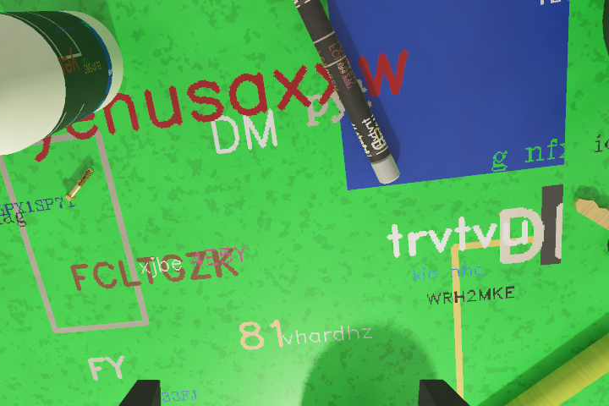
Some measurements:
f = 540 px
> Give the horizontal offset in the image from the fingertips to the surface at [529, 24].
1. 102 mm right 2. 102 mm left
1.
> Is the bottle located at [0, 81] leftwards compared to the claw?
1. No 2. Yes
2.
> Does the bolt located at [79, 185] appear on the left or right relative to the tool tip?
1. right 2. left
2.
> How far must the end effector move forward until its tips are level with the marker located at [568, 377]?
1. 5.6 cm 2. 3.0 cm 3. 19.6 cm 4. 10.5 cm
4.
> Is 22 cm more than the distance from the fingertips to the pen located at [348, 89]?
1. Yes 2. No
1.
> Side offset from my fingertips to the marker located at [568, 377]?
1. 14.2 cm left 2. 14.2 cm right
2.
